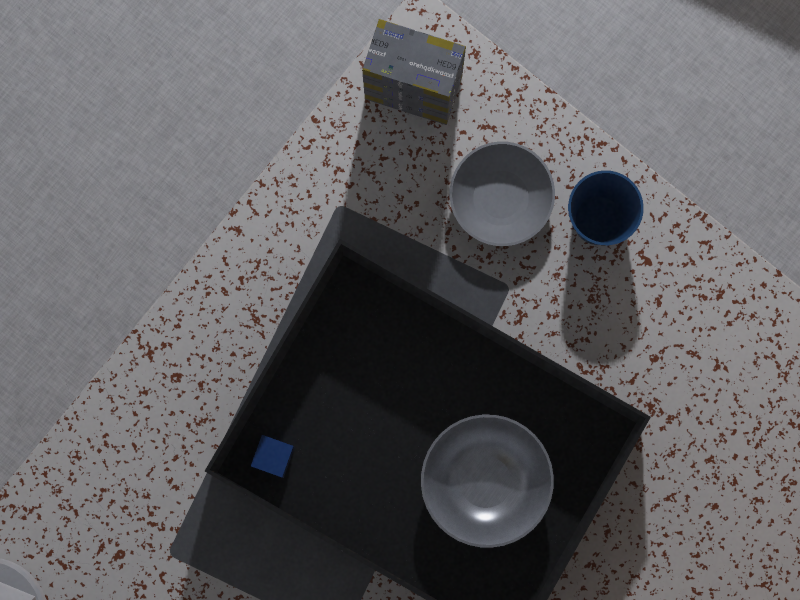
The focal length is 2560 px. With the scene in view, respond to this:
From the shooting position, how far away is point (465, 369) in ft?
9.73

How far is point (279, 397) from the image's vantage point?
296.2cm

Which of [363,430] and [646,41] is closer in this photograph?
[363,430]

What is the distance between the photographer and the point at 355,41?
11.987 ft

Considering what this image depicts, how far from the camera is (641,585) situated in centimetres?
294.5

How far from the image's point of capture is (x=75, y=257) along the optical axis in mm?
3625

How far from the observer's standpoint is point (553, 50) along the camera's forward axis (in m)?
3.65

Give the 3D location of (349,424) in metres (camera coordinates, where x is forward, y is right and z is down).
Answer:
(2.959, -0.058, 0.144)

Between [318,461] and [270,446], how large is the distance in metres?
0.07

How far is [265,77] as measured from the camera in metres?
3.65

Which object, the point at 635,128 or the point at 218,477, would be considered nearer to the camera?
the point at 218,477

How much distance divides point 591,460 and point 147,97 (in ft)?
3.35

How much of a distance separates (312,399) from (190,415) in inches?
5.62

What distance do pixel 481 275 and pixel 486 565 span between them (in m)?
0.34

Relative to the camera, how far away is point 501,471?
2.95 metres

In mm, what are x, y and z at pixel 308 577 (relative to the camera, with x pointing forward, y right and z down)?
(2946, -105, 320)
